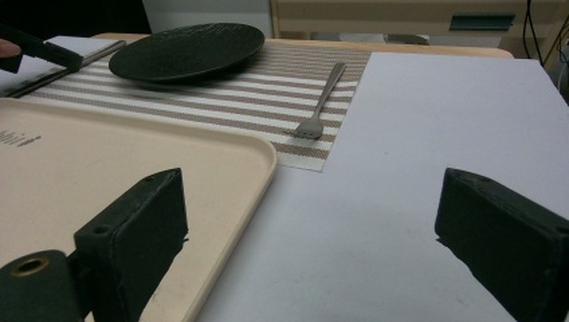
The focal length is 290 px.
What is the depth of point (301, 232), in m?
0.18
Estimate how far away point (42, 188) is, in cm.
22.6
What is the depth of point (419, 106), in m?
0.28
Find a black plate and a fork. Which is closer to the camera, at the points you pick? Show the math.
Black plate: at (184, 52), depth ≈ 41.6 cm
Fork: at (309, 130), depth ≈ 26.1 cm
Comparison: 26.1 < 41.6
Answer: fork
